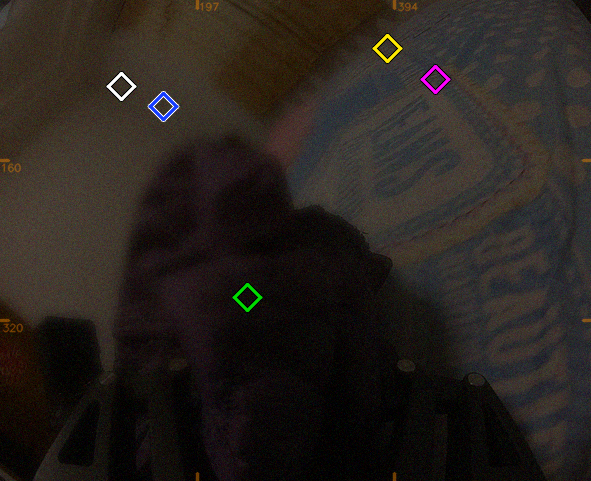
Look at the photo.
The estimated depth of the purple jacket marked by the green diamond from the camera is 7.3 cm.
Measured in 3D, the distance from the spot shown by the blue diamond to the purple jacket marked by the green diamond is 267.7 cm.
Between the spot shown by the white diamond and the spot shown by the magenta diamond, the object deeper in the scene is the spot shown by the white diamond.
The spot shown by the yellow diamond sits 60.5 cm from the camera.
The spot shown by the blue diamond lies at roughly 199.2 cm from the camera.
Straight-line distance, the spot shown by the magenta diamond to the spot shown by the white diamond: 287.8 cm.
